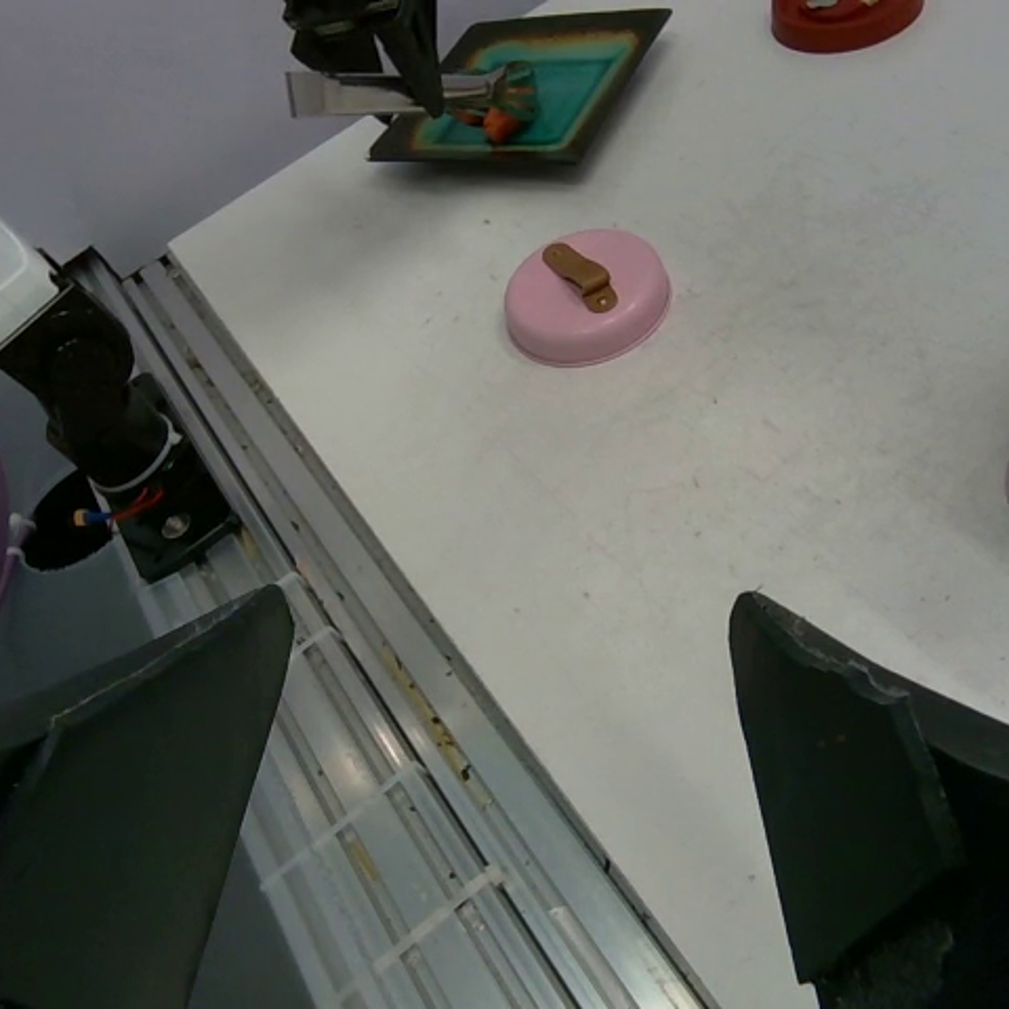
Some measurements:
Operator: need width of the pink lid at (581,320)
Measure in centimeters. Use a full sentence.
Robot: The pink lid at (581,320) is roughly 10.7 cm across.
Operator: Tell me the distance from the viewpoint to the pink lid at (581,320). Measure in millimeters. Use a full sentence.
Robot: From the lens, the pink lid at (581,320) is about 509 mm away.
